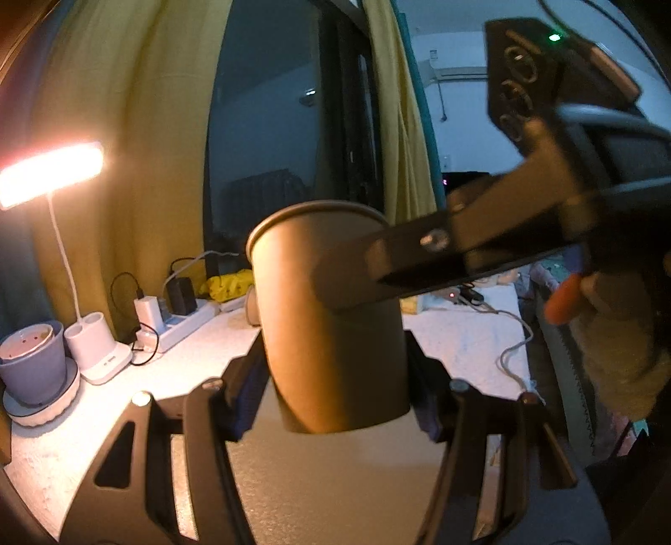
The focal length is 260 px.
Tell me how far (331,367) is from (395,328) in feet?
0.09

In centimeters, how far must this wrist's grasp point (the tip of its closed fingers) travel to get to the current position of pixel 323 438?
13.8

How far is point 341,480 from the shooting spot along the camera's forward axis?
154 millimetres

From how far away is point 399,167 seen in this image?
114.5cm

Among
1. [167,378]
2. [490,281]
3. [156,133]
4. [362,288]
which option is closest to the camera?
[362,288]

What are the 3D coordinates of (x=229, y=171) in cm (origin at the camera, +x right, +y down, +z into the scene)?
(-29.9, -28.7, 65.3)

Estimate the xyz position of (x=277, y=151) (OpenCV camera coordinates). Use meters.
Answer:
(-0.223, -0.476, 0.922)

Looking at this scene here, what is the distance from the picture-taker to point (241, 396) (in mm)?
72

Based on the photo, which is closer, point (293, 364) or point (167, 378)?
point (293, 364)

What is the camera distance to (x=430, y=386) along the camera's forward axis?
0.08 metres

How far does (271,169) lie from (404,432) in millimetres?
912

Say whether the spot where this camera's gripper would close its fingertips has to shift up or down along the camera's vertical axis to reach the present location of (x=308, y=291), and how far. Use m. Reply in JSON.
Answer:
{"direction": "up", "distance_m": 0.028}

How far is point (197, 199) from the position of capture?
455 millimetres

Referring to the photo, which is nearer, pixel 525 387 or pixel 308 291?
pixel 308 291

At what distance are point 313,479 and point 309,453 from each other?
0.03 metres

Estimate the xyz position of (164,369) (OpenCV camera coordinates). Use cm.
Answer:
(-25.0, 14.4, 30.0)

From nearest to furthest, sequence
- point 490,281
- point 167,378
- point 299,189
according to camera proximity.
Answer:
1. point 167,378
2. point 490,281
3. point 299,189

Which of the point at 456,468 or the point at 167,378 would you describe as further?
the point at 167,378

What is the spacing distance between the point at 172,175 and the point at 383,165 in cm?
98.2

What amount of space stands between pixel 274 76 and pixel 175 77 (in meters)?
0.77

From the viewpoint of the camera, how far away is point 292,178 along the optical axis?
1027mm

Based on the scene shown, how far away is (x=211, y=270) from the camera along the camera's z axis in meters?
0.55

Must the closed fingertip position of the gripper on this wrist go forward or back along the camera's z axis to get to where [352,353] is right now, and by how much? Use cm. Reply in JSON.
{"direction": "back", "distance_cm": 5.3}

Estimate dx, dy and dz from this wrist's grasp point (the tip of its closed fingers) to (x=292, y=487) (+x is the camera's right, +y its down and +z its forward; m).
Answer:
(-0.032, 0.135, 0.016)

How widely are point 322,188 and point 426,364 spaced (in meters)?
1.25

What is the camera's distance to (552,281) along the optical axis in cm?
121.8

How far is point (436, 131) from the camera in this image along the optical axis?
181.6 cm
